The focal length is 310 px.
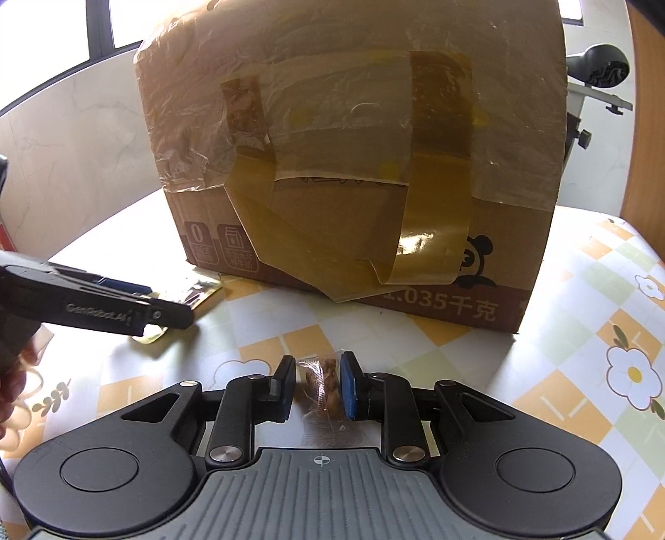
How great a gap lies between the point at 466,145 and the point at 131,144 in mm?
1200

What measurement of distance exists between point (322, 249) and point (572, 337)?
180 millimetres

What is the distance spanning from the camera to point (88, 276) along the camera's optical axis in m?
0.195

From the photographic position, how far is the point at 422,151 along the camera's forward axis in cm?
13.3

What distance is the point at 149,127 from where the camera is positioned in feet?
0.673

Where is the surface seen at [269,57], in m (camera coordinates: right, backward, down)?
(-0.026, -0.131, -0.125)

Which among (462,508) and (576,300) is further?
(576,300)

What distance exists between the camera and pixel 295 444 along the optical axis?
0.138 meters

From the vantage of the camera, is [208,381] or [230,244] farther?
[230,244]

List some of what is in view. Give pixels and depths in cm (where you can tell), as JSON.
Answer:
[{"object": "clear nut packet", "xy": [318, 380]}, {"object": "taped cardboard box", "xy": [353, 166], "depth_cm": 15.4}]

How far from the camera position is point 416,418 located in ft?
0.234

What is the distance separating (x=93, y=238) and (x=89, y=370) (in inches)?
14.17

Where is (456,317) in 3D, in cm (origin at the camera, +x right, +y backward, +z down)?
(8.7, -18.2, 1.7)

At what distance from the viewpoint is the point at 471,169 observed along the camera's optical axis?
12.7cm

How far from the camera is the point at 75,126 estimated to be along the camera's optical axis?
0.759 meters

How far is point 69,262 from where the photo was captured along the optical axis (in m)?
0.373

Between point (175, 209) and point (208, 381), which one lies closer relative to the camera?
point (208, 381)

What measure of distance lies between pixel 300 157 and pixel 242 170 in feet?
0.124
